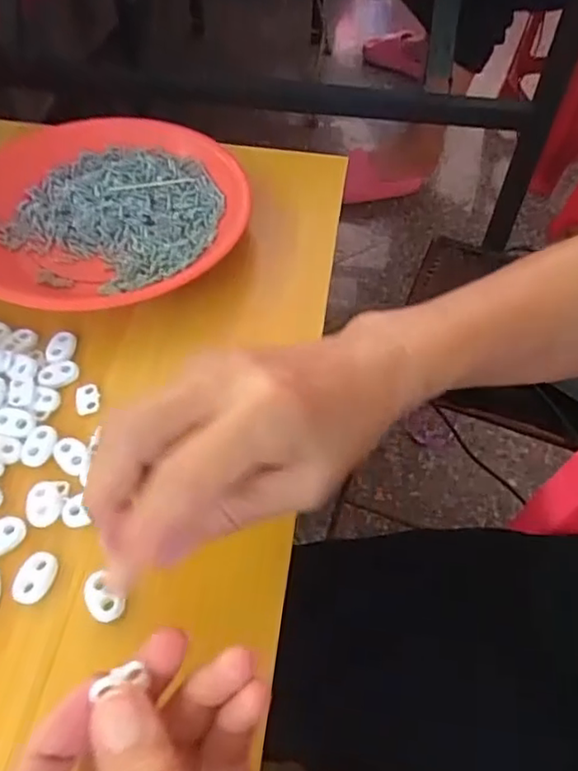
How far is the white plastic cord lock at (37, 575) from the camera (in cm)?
27.8
